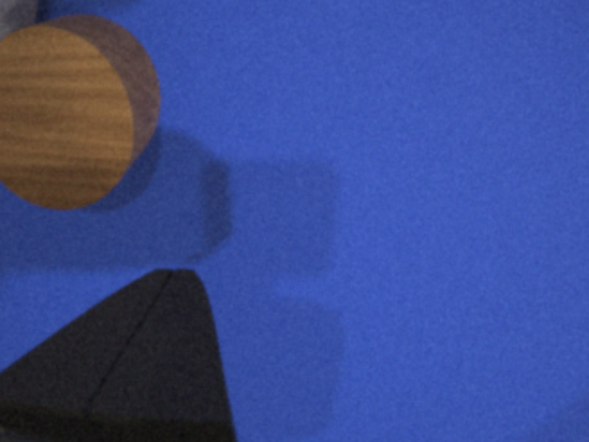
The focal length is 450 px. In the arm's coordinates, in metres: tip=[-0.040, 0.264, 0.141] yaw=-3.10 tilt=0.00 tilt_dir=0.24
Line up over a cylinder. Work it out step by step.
Cylinder: pixel (63, 108)
Going straight down, the gripper lands at: (212, 193)
Error right in the image ≈ -0.029 m
Error up in the image ≈ 0.036 m
Image right, in the arm's axes = (cos(yaw), sin(yaw)) = (cos(-3.10), sin(-3.10)) = (-0.999, -0.042)
Image up, in the arm's axes = (-sin(yaw), cos(yaw)) = (0.042, -0.999)
Move = error right × image right + error up × image up = -0.029 × (-0.999, -0.042) + 0.036 × (0.042, -0.999) = (0.030, -0.035) m
New position = tip + move = (-0.040, 0.264) + (0.030, -0.035) = (-0.010, 0.229) m
Length of the move = √(0.030² + (-0.035)²) = 0.046 m
Lined up before the move (within 0.02 m)? 0.046 ≥ 0.02, so no
